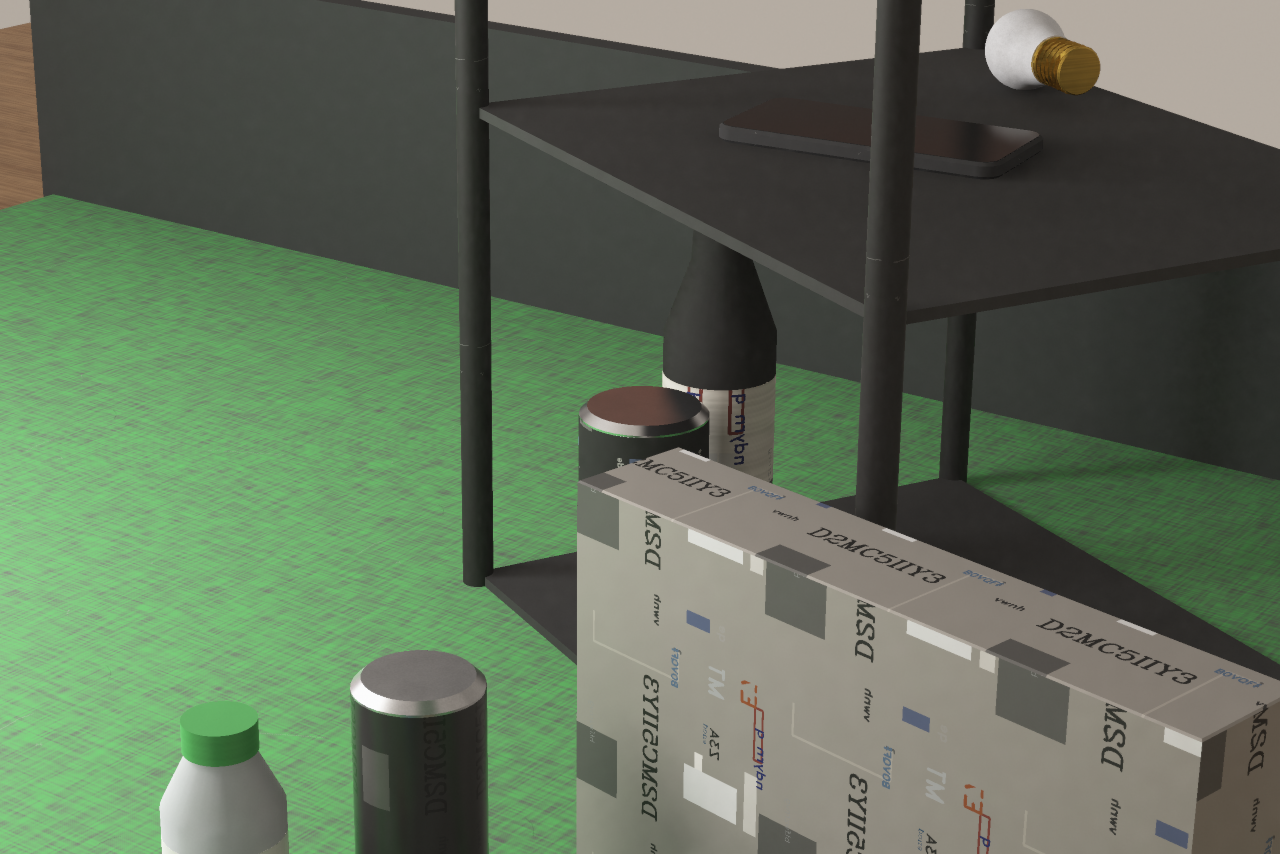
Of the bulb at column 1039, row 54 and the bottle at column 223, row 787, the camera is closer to the bottle.
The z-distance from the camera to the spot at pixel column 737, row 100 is 135 cm.
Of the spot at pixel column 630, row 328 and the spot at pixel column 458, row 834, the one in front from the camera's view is the spot at pixel column 458, row 834.
